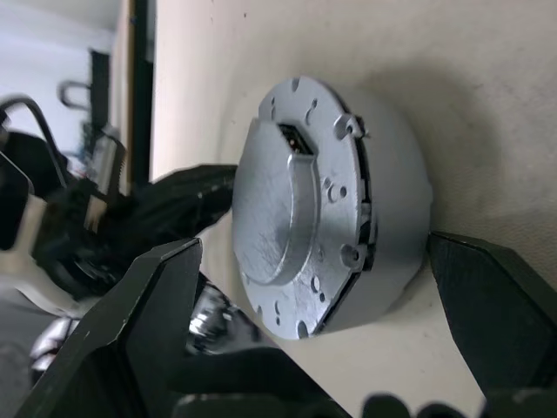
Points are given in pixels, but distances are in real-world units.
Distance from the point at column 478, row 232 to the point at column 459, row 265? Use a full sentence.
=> The point at column 459, row 265 and the point at column 478, row 232 sit about 0.8 in from each other.
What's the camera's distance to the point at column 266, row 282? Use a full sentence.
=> From the lens, the point at column 266, row 282 is about 4.6 in away.
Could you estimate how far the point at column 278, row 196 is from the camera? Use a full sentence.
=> Seen from the camera, the point at column 278, row 196 lies at a depth of 4.1 in.
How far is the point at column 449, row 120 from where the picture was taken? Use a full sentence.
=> From where the picture was taken, the point at column 449, row 120 is about 4.1 in away.
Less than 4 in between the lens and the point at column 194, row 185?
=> no
